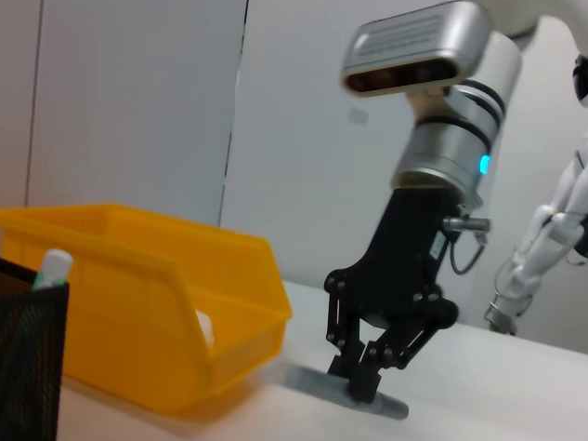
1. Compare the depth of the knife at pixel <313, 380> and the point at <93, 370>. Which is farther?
The knife at pixel <313, 380>
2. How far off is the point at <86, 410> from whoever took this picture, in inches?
16.0 inches
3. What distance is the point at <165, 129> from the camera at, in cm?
72.3 centimeters
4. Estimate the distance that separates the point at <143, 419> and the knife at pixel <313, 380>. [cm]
16.8 centimeters
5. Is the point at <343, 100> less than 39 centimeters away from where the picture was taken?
No
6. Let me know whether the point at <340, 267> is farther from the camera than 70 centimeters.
Yes
